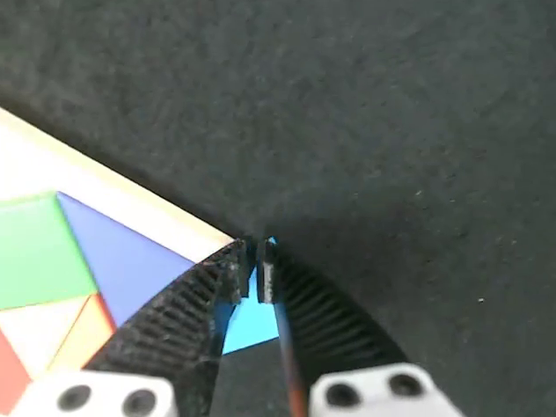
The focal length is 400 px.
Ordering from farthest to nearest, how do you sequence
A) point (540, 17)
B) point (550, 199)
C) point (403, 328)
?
point (403, 328), point (550, 199), point (540, 17)

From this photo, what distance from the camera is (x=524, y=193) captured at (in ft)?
0.431

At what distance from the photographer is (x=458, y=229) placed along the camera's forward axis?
0.136m

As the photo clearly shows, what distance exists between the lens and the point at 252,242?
5.39 inches

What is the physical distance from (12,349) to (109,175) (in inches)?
3.04

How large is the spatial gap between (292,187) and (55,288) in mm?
84

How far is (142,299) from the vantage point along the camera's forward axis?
0.439 ft

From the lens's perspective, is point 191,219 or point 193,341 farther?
point 191,219

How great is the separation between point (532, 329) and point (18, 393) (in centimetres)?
19.6

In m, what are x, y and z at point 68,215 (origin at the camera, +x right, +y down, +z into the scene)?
(-0.064, 0.002, 0.121)

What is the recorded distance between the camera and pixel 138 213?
0.403 ft

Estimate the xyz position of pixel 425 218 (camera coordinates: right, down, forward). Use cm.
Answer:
(4.9, 0.3, 13.5)

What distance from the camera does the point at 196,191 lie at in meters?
0.129

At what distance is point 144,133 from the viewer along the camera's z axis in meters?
0.121

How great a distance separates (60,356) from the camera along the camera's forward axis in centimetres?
14.4

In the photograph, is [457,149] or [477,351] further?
[477,351]

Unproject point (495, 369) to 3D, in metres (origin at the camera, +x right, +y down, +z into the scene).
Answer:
(0.087, 0.064, 0.162)

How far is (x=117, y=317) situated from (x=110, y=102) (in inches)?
2.77

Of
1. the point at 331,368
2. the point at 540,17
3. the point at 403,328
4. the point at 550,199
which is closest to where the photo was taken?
the point at 331,368

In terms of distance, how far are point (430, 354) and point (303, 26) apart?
0.424 feet

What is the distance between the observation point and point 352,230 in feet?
0.446

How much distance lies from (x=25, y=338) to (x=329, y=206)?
116 mm

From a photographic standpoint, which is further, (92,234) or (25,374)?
(25,374)
